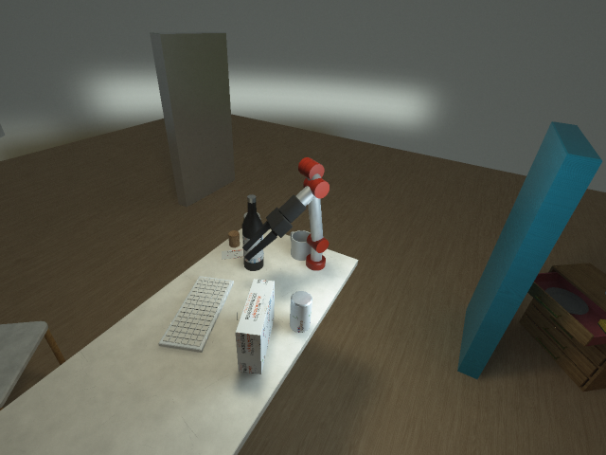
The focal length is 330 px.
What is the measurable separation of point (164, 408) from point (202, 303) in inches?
13.33

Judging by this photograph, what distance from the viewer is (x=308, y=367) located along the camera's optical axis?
195.4 cm

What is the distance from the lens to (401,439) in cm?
164.6

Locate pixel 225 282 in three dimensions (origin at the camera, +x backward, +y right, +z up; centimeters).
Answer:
(-118.2, -27.6, -19.8)

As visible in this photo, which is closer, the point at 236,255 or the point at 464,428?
the point at 236,255

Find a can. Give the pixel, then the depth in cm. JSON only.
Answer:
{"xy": [300, 311], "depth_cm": 98.0}

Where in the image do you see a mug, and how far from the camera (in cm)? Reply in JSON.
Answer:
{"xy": [298, 247], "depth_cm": 130.7}

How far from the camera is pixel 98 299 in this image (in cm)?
231.2

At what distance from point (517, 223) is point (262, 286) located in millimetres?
1430

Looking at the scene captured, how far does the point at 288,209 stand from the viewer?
104.2 cm

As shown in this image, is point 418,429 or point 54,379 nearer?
point 54,379

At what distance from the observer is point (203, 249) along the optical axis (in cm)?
284.9

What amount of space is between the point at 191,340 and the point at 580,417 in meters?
2.122

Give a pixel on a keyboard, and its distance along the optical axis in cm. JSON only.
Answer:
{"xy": [197, 315], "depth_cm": 105.1}

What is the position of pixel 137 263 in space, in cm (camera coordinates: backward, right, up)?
(-264.6, -132.2, -29.2)

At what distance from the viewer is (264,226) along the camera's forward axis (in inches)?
43.66

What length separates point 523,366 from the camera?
204.1 centimetres

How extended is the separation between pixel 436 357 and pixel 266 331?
1559mm

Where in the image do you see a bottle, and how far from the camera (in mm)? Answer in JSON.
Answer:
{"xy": [248, 232], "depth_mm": 1175}

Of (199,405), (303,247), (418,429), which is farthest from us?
(418,429)

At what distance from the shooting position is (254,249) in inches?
40.92
